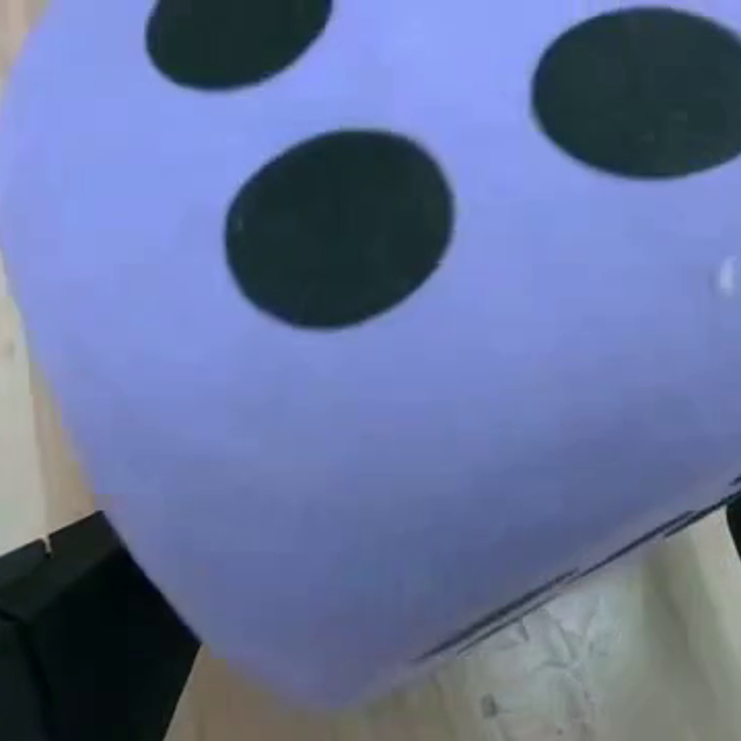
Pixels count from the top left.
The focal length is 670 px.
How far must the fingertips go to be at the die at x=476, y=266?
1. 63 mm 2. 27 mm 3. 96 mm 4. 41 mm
1.

